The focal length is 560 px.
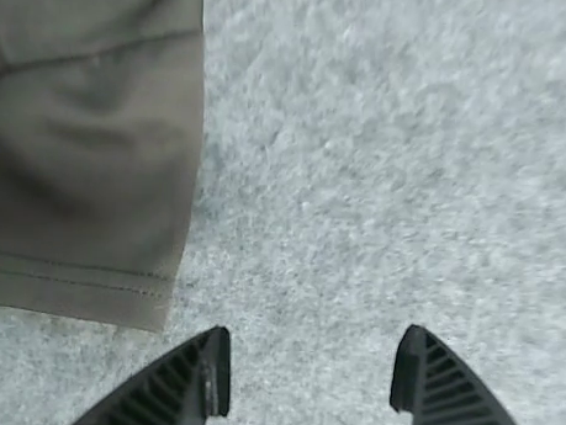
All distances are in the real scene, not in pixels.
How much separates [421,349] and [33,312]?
146 mm

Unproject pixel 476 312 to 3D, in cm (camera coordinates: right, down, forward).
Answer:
(7.9, 4.1, 22.7)

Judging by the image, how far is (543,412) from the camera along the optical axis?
0.749ft

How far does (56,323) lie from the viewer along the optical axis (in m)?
0.20

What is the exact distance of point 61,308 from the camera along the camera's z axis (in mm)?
200

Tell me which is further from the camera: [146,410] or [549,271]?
[549,271]

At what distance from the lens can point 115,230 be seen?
0.20 m

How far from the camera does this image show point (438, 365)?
11.1cm

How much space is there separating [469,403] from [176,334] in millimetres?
137

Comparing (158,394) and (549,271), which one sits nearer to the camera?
(158,394)

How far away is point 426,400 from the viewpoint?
0.328ft

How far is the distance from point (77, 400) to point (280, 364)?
2.97 inches

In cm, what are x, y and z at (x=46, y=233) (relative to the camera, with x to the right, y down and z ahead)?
(-8.5, 0.8, 20.1)

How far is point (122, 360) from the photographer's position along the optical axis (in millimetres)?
202

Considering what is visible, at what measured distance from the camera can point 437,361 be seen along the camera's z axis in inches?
4.40

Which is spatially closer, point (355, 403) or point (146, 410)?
point (146, 410)
